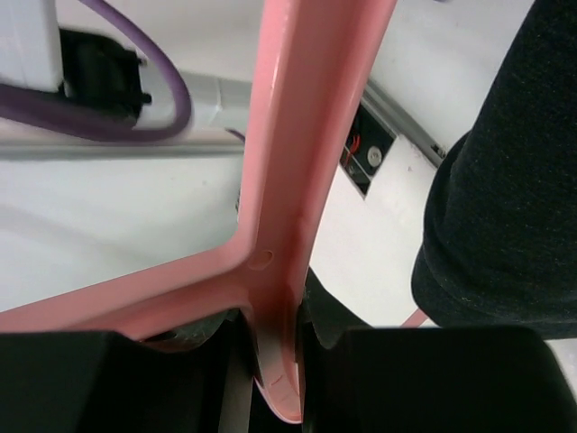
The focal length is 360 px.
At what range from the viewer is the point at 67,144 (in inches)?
25.62

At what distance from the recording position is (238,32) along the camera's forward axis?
704 mm

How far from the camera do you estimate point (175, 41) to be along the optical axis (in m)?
0.666

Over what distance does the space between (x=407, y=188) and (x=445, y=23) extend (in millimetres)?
205

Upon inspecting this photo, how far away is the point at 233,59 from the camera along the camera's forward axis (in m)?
0.742

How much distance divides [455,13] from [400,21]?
0.089 metres

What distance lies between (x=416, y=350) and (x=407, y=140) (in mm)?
493

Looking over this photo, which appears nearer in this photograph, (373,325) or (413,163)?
(413,163)

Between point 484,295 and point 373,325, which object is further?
point 373,325

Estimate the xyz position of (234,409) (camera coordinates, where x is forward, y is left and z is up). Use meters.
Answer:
(0.075, 0.012, -0.040)

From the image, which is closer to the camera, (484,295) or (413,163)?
(484,295)

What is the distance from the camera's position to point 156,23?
62.7 centimetres

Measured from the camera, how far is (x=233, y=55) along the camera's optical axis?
735mm

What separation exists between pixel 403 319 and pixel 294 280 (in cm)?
47.5

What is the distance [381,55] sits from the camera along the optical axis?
516mm

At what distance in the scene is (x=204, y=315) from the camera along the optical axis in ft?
0.285

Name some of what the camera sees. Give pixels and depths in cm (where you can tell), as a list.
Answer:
- trousers [515, 225]: 12.6 cm
- hanger [306, 135]

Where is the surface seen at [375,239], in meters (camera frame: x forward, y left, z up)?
(0.564, -0.135, -0.032)
